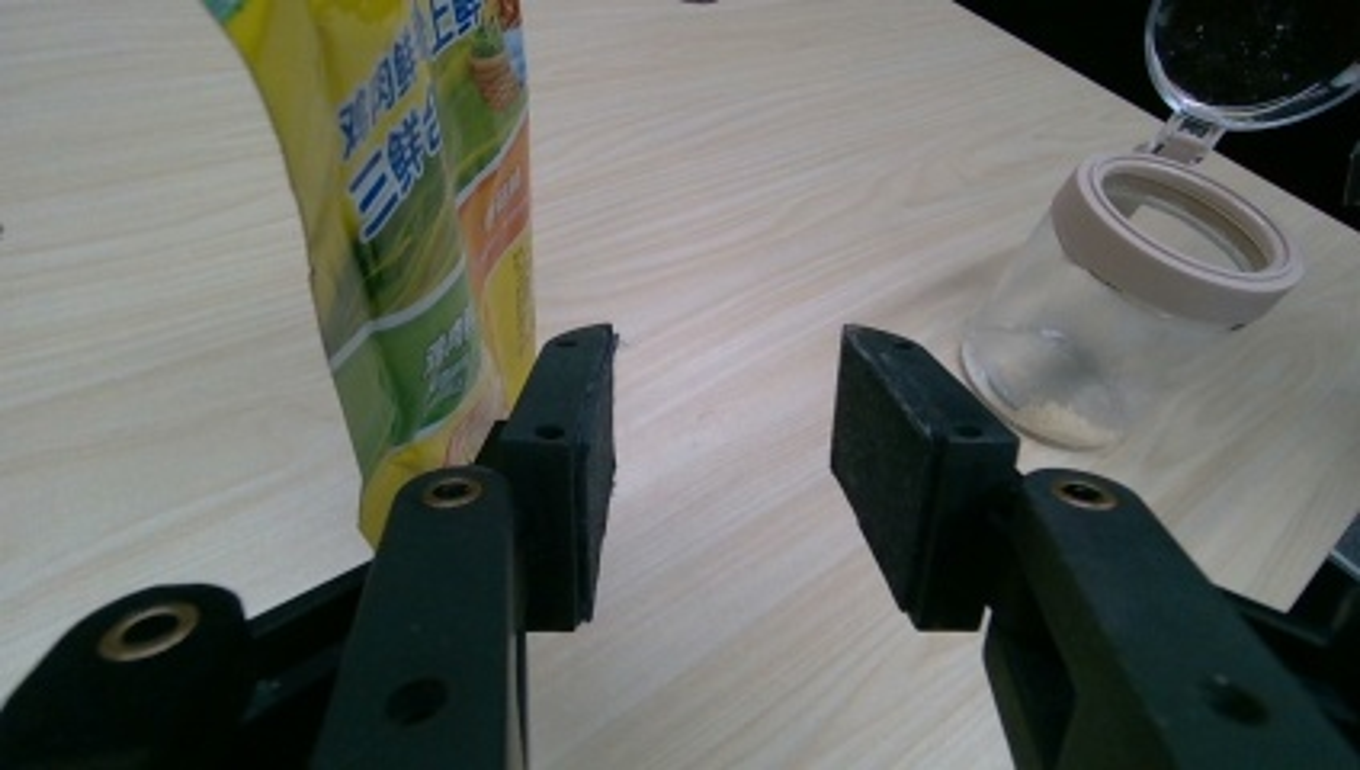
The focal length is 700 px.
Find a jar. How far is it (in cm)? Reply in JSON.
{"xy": [1153, 264], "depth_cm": 22.6}
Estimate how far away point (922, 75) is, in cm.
51.0
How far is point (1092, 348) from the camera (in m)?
0.26
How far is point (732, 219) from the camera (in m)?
0.35
